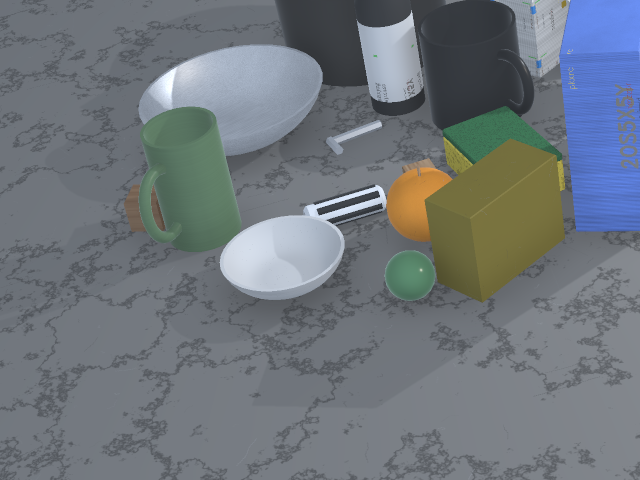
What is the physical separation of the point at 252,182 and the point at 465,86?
8.26 inches

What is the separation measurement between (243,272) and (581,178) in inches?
11.23

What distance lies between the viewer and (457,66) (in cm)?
139.7

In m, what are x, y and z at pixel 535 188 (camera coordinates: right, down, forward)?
(0.168, -0.040, 1.235)

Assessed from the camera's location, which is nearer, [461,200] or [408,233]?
[461,200]

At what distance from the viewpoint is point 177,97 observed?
1.542m

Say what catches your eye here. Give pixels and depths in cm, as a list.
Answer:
- hex key (352, 135): 146.3 cm
- ball (410, 275): 122.9 cm

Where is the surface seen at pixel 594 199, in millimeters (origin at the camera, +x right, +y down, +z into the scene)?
(219, -32, 1268)

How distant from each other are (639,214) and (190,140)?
0.386m

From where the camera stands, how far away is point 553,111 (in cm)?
144.7

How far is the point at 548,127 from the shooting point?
142.6cm

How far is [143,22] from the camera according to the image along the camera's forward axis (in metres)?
1.741

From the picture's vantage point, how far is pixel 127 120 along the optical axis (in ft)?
5.150

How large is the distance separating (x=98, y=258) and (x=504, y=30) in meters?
0.422

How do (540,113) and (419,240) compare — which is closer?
(419,240)

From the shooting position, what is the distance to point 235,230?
137.0cm

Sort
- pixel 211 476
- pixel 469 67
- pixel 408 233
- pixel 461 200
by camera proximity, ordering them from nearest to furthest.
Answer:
pixel 211 476, pixel 461 200, pixel 408 233, pixel 469 67

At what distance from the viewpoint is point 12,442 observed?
1198mm
